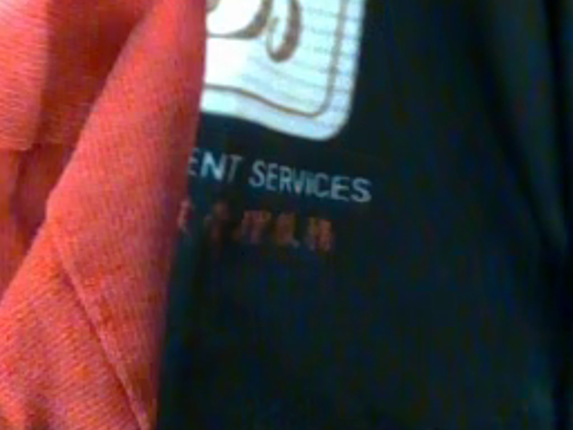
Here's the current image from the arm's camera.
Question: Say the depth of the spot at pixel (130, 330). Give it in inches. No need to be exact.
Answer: 3 in

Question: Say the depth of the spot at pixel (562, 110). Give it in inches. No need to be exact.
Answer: 4 in

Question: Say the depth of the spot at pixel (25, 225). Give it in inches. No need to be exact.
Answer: 4 in

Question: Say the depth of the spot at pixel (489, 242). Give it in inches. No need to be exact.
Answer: 4 in

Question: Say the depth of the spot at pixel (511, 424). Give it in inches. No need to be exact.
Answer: 4 in

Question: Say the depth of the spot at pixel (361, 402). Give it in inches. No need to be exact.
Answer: 4 in

